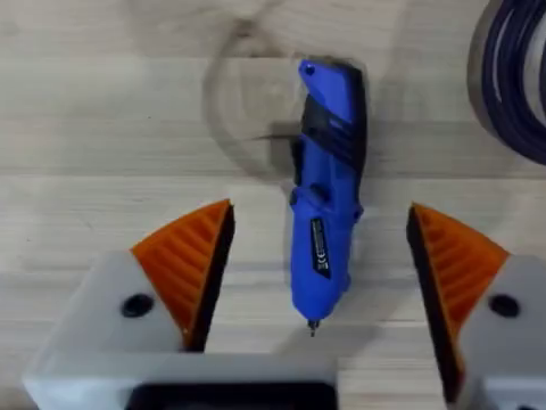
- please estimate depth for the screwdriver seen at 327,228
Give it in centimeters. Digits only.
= 30.9
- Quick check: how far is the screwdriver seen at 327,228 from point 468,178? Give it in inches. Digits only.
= 4.9
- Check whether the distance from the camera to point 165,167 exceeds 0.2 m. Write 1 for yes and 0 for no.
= 1
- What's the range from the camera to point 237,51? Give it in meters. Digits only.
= 0.307
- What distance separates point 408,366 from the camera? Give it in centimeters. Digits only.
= 39.8
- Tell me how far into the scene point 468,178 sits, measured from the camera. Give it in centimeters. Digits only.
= 32.4
